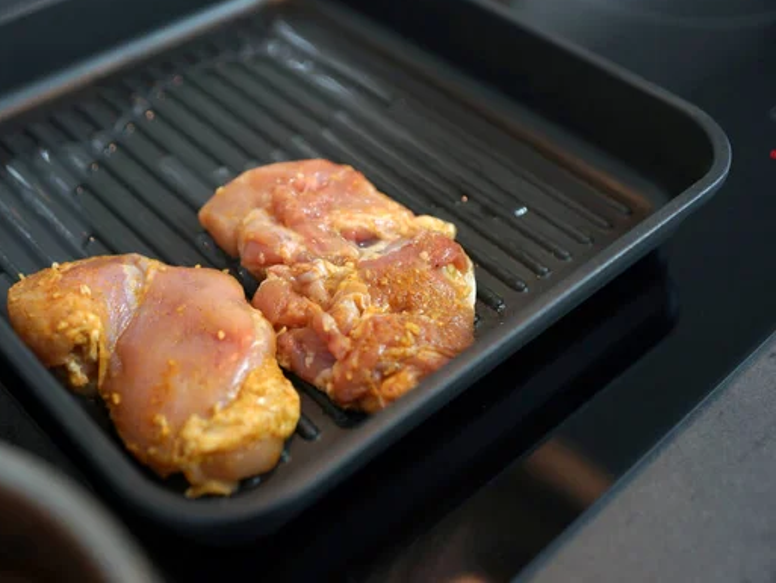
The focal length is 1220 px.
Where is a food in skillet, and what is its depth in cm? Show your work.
Location: (165, 364)
Endpoints: (38, 273), (280, 445)
Span in the image = sqrt((280 - 38)^2 + (445 - 273)^2) = 297 px
Physical span ≈ 11.0 cm
Distance from the camera = focal length * physical span / span in the image = 1220 * 11.0 / 297 = 45.2 cm
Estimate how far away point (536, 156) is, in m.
0.584
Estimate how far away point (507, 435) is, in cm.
46.0
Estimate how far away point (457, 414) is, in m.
0.466
